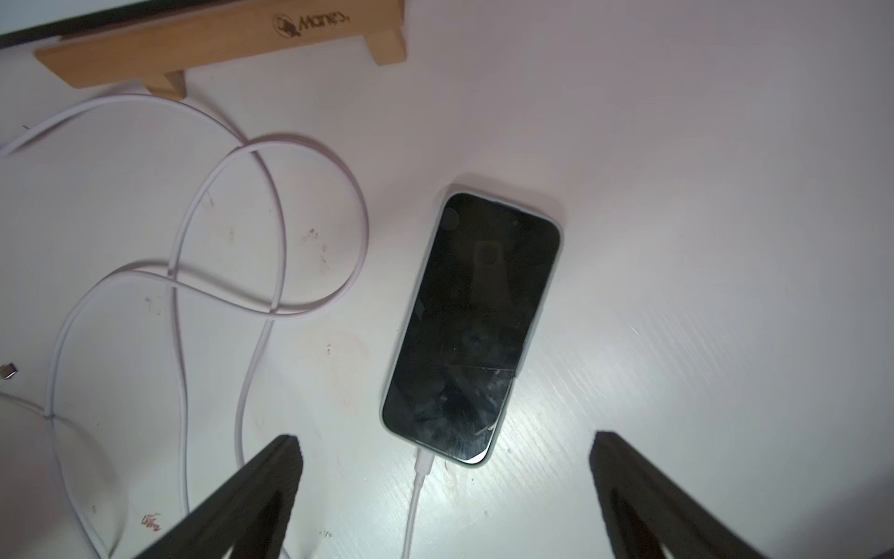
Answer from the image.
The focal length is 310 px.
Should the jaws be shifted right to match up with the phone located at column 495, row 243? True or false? true
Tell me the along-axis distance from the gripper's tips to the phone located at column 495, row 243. 0.111 m
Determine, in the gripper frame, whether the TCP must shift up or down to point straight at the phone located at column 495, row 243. up
